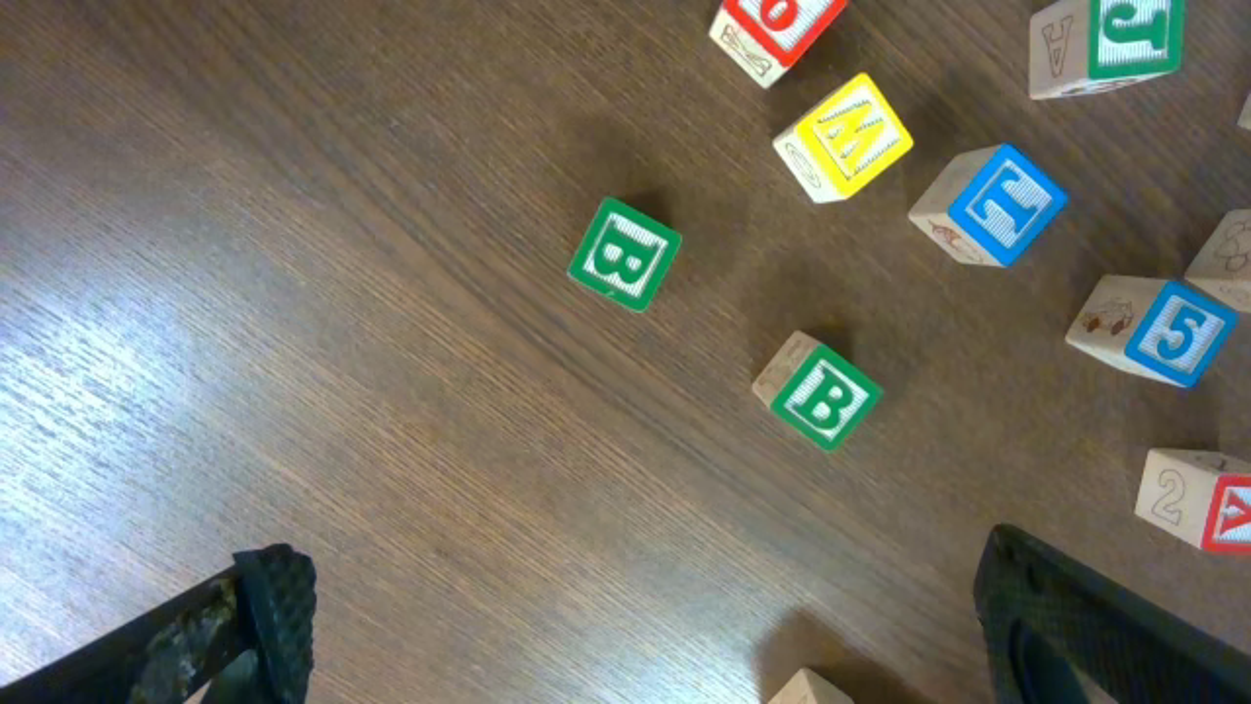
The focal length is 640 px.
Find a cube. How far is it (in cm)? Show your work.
Position in the image: (1154, 329)
Edges: (1129, 372), (1175, 281)
Size in the image = √((1175 - 1129)² + (372 - 281)²) = 102 px
Physical size ≈ 3.4 cm
Distance = focal length × physical size / size in the image = 640 × 3.4 / 102 = 21.3 cm
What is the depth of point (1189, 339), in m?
0.222
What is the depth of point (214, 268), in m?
0.247
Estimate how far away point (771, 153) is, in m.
0.240
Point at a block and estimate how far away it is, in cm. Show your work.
Position in the image: (992, 202)
Edges: (947, 169), (1029, 244)
Size in the image = √((1029 - 947)² + (244 - 169)²) = 111 px
Physical size ≈ 3.9 cm
Distance = focal length × physical size / size in the image = 640 × 3.9 / 111 = 22.5 cm
